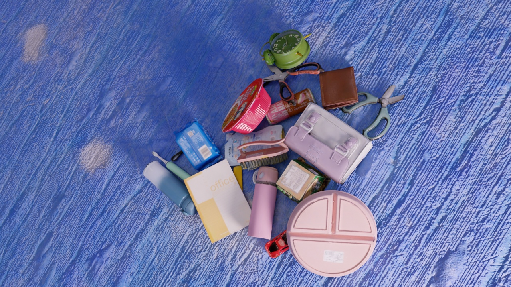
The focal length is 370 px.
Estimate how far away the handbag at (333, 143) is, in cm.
99.7
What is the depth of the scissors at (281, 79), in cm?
108.3
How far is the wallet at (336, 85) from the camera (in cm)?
104.1
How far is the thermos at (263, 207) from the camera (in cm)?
103.5
